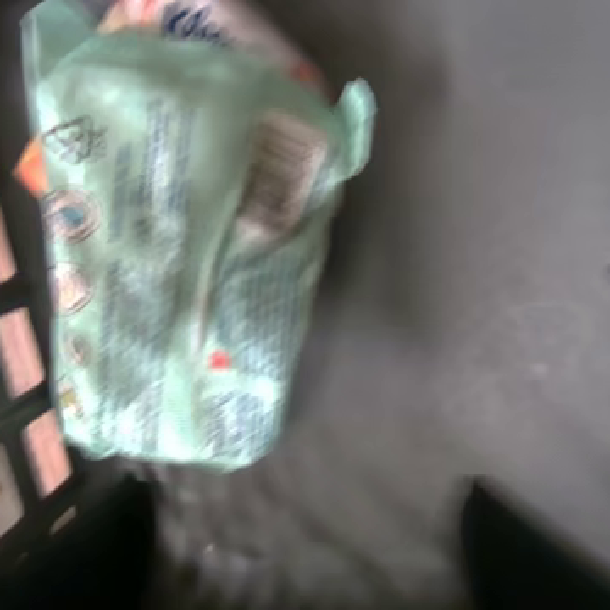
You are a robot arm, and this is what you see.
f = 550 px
Q1. the depth at the teal packet? Roughly is fine.
A1. 12 cm

